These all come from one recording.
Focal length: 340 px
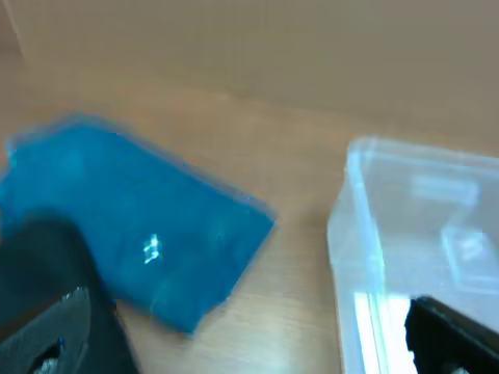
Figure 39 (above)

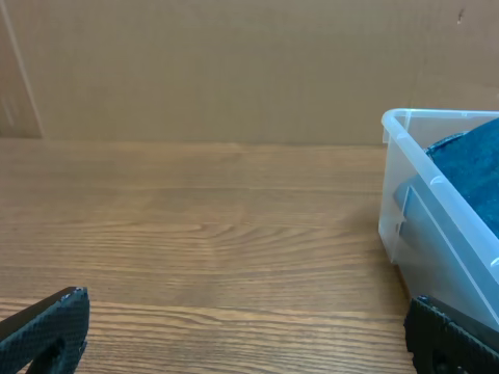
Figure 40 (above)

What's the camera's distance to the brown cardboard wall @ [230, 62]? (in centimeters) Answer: 56.1 cm
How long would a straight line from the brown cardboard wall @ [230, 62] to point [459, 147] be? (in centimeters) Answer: 37.9 cm
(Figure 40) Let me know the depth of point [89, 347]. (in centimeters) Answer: 26.8 cm
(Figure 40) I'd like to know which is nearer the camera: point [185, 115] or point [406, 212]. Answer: Point [406, 212]
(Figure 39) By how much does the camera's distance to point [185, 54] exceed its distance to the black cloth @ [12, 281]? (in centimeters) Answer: 27.0 cm
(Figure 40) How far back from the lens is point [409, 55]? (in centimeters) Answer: 54.3 cm
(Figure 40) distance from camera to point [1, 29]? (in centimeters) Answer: 55.8 cm
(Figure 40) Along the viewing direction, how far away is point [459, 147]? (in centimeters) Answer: 30.7 cm
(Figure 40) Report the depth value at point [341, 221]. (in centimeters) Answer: 41.4 cm
